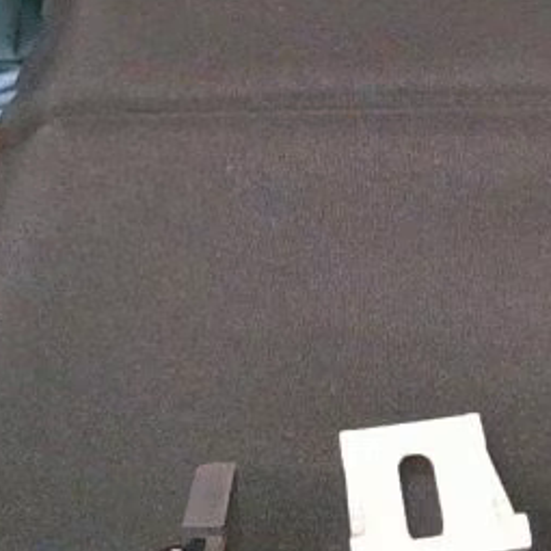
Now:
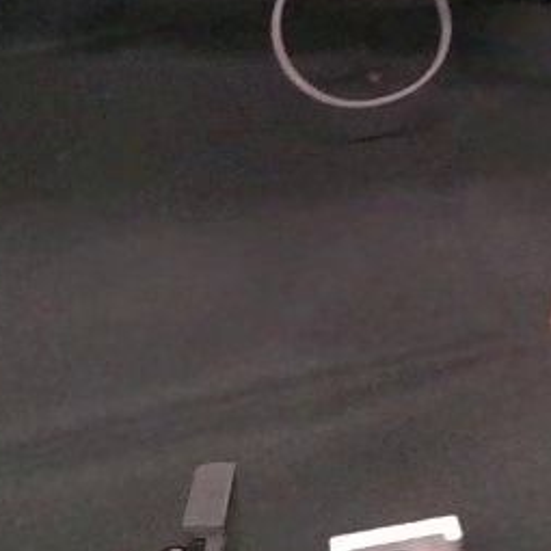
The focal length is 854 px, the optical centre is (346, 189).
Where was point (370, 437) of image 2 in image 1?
out of view
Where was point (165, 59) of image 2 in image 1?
out of view
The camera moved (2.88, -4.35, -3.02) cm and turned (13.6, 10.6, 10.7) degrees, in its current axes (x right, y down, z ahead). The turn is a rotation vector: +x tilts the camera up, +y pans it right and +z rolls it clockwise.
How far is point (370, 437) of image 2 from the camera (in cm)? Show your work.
Match in image 1: out of view, so can't triangulate
Depth ≈ 29.8 cm
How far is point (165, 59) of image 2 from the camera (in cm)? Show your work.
Match in image 1: out of view, so can't triangulate
Depth ≈ 46.7 cm
